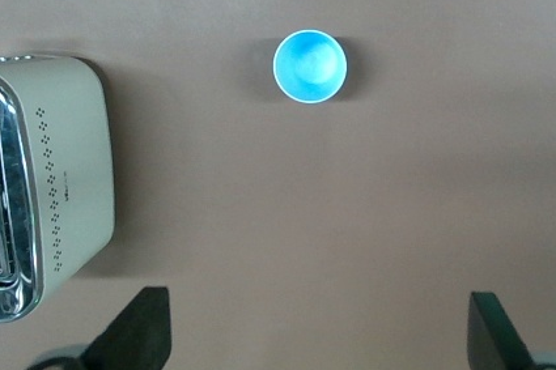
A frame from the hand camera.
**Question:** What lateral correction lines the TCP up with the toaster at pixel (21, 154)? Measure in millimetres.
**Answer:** left 288

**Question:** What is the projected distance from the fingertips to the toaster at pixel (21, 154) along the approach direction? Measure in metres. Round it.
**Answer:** 0.29

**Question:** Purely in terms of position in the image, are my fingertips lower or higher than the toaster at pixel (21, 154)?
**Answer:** lower

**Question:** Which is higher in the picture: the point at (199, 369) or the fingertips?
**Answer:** the fingertips

